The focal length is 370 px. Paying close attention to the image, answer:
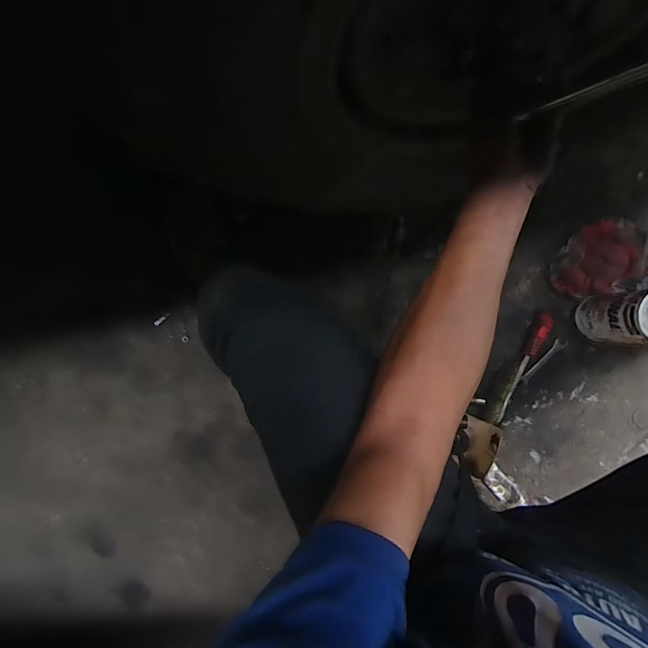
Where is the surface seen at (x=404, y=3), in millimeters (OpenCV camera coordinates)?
(64, -253, 284)

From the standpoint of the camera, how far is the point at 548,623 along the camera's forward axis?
0.216 meters

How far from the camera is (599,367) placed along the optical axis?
0.691 meters

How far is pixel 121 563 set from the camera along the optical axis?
80.3 cm

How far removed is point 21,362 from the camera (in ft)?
2.358

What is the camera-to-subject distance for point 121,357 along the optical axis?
747 millimetres

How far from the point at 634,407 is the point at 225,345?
0.776 m

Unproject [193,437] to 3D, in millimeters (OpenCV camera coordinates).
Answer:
(-269, 235, 782)

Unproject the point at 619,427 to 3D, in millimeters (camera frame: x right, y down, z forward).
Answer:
(560, 195, 685)

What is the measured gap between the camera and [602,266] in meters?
0.675

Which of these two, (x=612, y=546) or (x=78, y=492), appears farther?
(x=78, y=492)

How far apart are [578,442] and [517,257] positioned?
0.374 meters

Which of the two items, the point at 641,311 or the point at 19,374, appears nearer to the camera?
the point at 641,311

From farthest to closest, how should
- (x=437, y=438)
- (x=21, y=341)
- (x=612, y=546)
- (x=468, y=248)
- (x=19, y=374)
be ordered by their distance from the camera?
(x=19, y=374)
(x=21, y=341)
(x=612, y=546)
(x=468, y=248)
(x=437, y=438)

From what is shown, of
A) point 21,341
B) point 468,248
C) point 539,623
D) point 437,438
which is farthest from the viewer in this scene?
point 21,341

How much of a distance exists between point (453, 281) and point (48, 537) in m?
0.933

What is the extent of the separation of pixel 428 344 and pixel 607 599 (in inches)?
9.19

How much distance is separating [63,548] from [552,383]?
102.8cm

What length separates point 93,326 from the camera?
87.1 centimetres

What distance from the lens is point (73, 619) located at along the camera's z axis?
2.492 feet

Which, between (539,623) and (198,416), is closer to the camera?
(539,623)

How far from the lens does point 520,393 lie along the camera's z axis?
70.2 centimetres

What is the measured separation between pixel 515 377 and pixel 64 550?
0.960m
